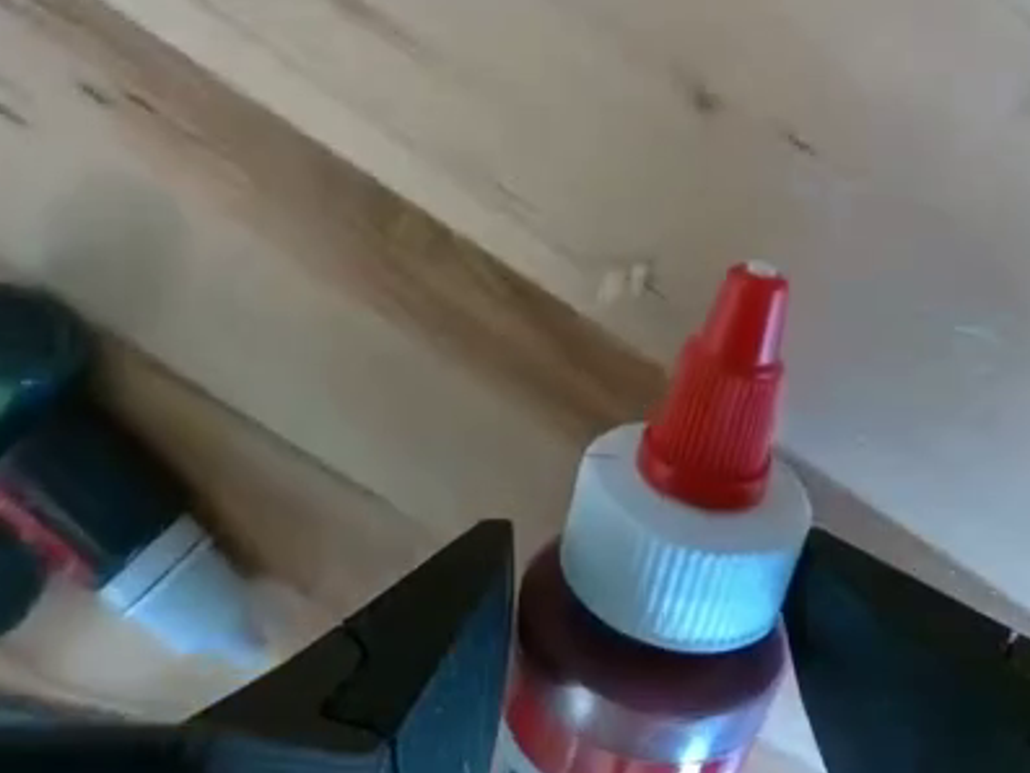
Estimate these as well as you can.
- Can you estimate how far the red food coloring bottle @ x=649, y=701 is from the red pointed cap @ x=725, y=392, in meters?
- 0.034 m
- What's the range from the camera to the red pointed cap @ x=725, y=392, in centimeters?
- 8.7 cm
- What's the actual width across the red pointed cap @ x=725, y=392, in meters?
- 0.011 m
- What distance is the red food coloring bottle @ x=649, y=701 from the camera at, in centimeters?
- 8.9 cm
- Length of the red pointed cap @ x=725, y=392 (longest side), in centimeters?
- 2.6 cm
